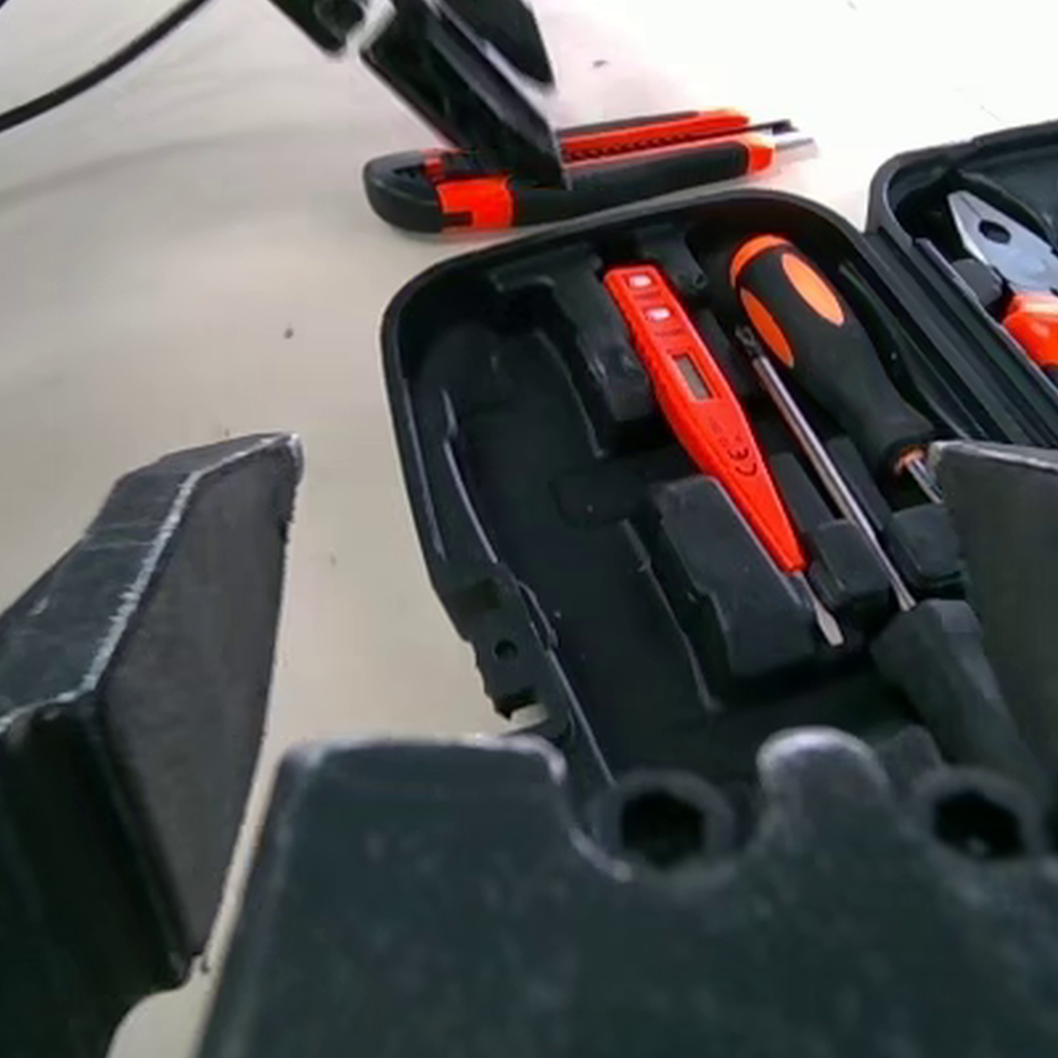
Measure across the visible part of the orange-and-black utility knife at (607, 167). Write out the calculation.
Actual span: about 14.4 cm
Endpoints: (372, 204), (806, 137)
Span in the image = sqrt((806 - 372)^2 + (204 - 137)^2) = 439 px
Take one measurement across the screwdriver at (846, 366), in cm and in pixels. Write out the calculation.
Actual span: about 2.0 cm
Endpoints: (813, 395), (872, 345)
Span in the image = sqrt((872 - 813)^2 + (395 - 345)^2) = 77 px
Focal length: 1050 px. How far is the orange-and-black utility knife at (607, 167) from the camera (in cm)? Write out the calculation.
Depth = focal length * actual span / span in the image = 1050 * 14.4 / 439 = 34.4 cm
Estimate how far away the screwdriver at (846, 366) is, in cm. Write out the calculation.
Depth = focal length * actual span / span in the image = 1050 * 2.0 / 77 = 27.3 cm
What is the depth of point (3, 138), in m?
0.378
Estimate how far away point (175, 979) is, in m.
0.069
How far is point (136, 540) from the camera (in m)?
0.071
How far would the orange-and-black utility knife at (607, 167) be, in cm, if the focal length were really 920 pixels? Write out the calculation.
Depth = focal length * actual span / span in the image = 920 * 14.4 / 439 = 30.2 cm
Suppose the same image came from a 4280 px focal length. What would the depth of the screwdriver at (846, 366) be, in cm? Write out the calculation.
Depth = focal length * actual span / span in the image = 4280 * 2.0 / 77 = 111.2 cm
